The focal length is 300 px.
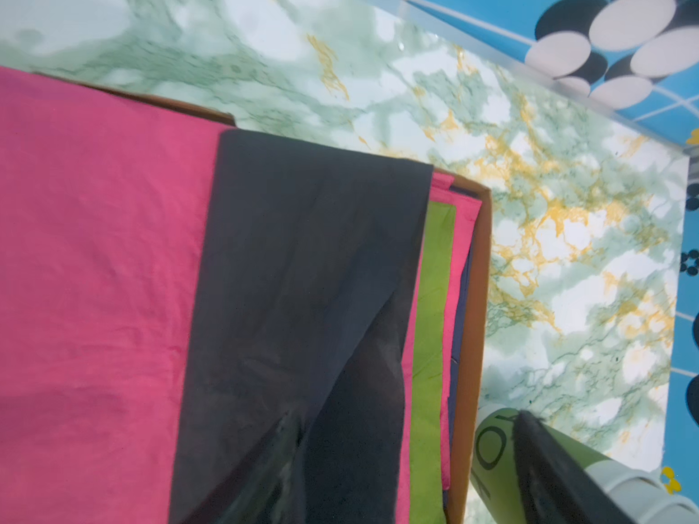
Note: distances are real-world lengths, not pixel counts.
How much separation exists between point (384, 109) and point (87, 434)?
21.6 cm

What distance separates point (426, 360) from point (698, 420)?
41.7 cm

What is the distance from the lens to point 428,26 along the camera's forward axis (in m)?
0.222

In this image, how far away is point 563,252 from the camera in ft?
0.824

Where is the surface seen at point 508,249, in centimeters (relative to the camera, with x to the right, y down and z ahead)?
(13.6, -1.0, 23.8)

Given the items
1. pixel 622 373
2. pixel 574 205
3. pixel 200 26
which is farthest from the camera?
pixel 622 373

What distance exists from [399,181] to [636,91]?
0.308 metres

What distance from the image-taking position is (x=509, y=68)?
24.1 centimetres

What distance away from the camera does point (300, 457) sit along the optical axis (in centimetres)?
13.7

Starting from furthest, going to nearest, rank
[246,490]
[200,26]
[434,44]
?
1. [434,44]
2. [200,26]
3. [246,490]

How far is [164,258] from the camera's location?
0.139 metres

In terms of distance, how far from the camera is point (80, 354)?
0.131 metres

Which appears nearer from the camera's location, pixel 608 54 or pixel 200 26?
pixel 200 26

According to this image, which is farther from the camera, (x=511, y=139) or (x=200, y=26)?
(x=511, y=139)

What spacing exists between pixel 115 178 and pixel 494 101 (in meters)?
0.249

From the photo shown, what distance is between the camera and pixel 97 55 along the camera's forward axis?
18.2 centimetres

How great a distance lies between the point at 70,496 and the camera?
13.1 centimetres

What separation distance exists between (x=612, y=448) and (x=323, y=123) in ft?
1.312

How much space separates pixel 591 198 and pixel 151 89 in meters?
0.351

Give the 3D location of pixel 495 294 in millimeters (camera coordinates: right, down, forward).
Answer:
(124, 26, 237)

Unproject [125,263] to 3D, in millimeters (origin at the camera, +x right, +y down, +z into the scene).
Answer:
(-83, 0, 135)

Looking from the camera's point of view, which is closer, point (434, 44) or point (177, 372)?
point (177, 372)

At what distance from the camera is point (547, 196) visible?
0.245m
